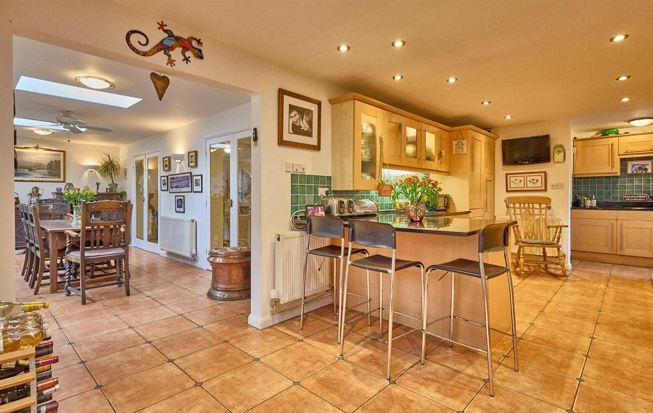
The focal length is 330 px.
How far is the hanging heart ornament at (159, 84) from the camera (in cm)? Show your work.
Edge pixels: (150, 72), (162, 100)
True size ≈ 23.1 cm
Apparent size = √((162 − 150)² + (100 − 72)²) = 30 px
Distance = focal length × true size / apparent size = 330 × 23.1 / 30 = 254.1 cm
